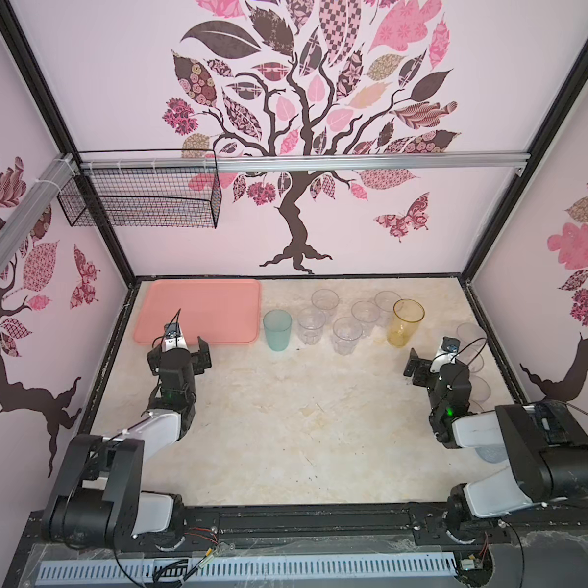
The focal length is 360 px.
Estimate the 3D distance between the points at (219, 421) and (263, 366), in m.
0.19
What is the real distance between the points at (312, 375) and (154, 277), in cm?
67.1
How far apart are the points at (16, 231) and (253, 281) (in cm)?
66.7
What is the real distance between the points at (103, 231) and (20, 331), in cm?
41.8
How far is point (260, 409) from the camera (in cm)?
93.6
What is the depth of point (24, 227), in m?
0.72
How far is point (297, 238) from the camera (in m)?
1.17
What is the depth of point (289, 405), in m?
0.94
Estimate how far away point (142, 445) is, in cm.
47.3
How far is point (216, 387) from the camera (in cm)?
97.8
